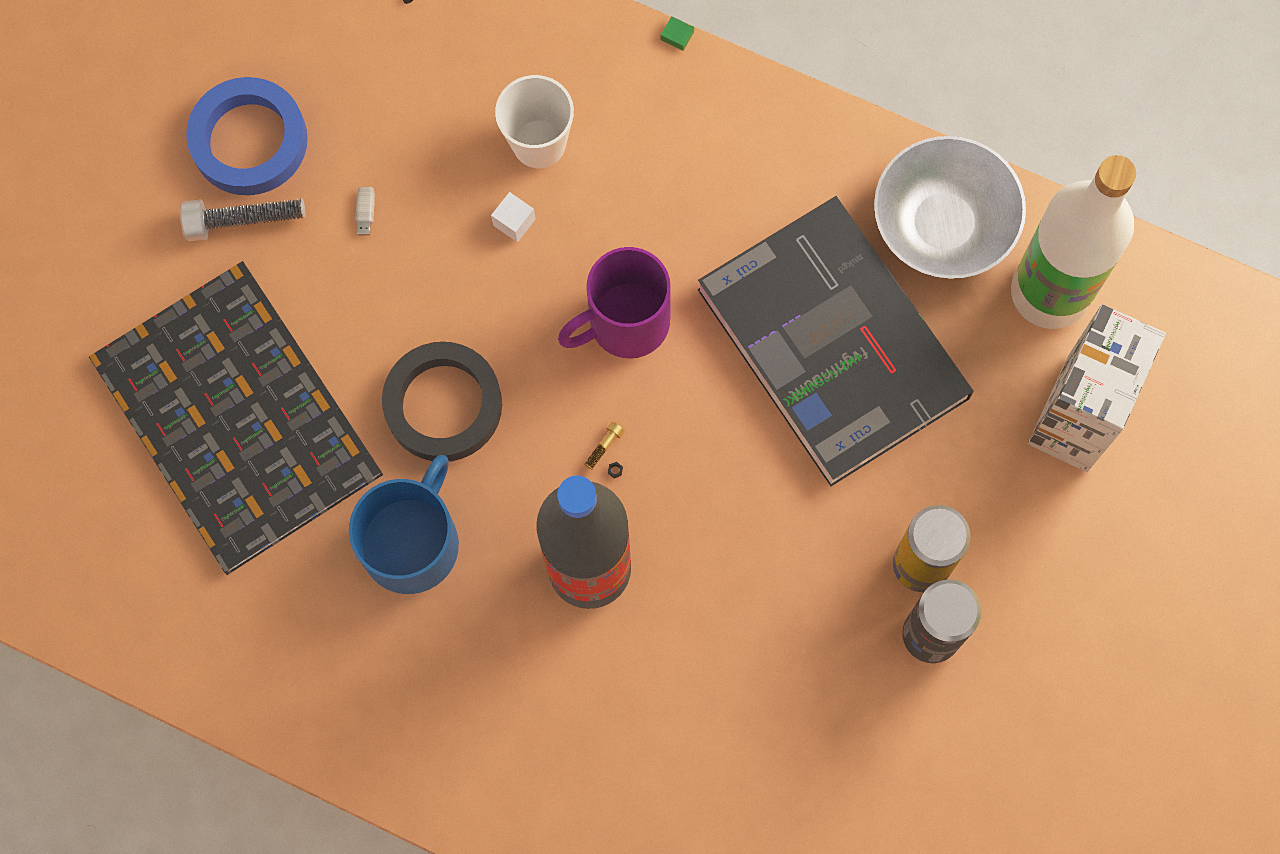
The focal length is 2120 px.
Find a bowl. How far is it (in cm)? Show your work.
Position in the image: (950, 207)
Edges: (874, 207), (1025, 207)
Size in pixels = 1025 − 874 = 151 px
True size ≈ 14.1 cm
Distance from the camera = focal length × true size / size in pixels = 2120 × 14.1 / 151 = 198.0 cm
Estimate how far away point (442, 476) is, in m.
1.933
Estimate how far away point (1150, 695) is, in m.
1.903
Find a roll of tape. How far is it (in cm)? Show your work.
Position in the image: (233, 99)
Edges: (220, 83), (273, 188)
Size in pixels = √((273 − 220)² + (188 − 83)²) = 118 px
True size ≈ 11.8 cm
Distance from the camera = focal length × true size / size in pixels = 2120 × 11.8 / 118 = 212.0 cm
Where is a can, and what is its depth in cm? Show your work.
Position in the image: (941, 621)
Edges: (917, 603), (965, 640)
Size in pixels = √((965 − 917)² + (640 − 603)²) = 61 px
True size ≈ 5.1 cm
Distance from the camera = focal length × true size / size in pixels = 2120 × 5.1 / 61 = 177.2 cm
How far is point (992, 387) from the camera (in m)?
1.977
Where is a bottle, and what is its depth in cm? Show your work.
Position in the image: (585, 542)
Edges: (540, 546), (628, 537)
Size in pixels = √((628 − 540)² + (546 − 537)²) = 88 px
True size ≈ 7.2 cm
Distance from the camera = focal length × true size / size in pixels = 2120 × 7.2 / 88 = 173.5 cm
